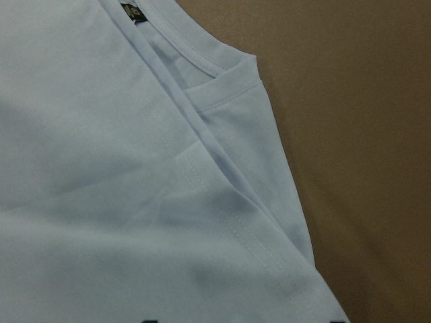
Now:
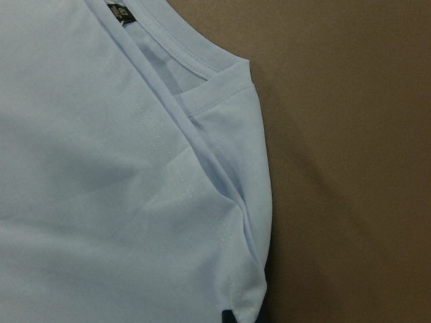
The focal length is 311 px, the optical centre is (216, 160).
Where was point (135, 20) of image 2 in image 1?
[146, 20]
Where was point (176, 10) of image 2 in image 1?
[186, 11]
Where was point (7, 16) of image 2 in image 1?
[24, 14]
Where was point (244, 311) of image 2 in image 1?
out of view
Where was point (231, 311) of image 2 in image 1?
out of view
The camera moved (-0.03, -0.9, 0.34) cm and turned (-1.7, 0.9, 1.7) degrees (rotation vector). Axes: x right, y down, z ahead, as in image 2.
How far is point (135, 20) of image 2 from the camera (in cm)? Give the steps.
In image 1: (146, 20)
Lens distortion: small
Corrected for the turn = (146, 20) rotated by (1.7, -0.9, -1.7) degrees = (135, 10)
Shift in y = 10 - 20 = -10 px
Pixels from centre = 10 - 160 = -150 px
Depth = (focal length × move down - pixels from centre × move ahead) / shift = (311 × (-0.9) - (-150) × 0.34) / (-10) = (-279.9 - (-51)) / (-10) = -228.9 / (-10) = 22.9 cm
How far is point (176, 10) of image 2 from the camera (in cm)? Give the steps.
In image 1: (186, 11)
Lens distortion: small
Corrected for the turn = (186, 11) rotated by (1.7, -0.9, -1.7) degrees = (176, 0)
Shift in y = 0 - 10 = -10 px
Pixels from centre = 0 - 160 = -160 px
Depth = (focal length × move down - pixels from centre × move ahead) / shift = (311 × (-0.9) - (-160) × 0.34) / (-10) = (-279.9 - (-54.4)) / (-10) = -225.5 / (-10) = 22.6 cm
